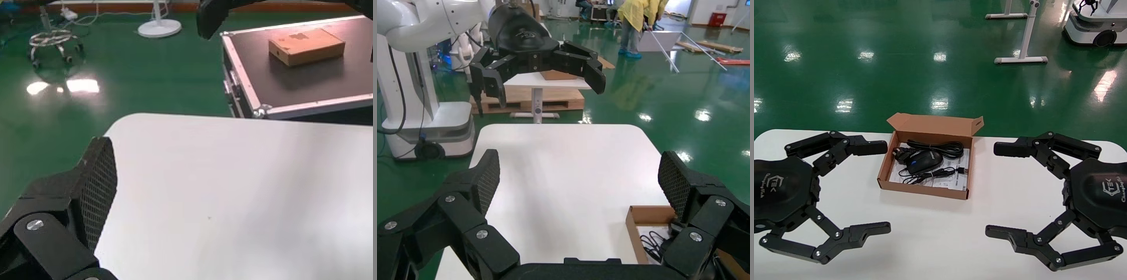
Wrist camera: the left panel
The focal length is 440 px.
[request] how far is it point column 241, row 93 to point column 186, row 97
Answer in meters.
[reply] About 1.07 m.
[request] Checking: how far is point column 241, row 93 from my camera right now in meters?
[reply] Roughly 1.50 m from the viewpoint.
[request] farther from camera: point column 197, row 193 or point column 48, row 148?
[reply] Point column 48, row 148 is more distant.
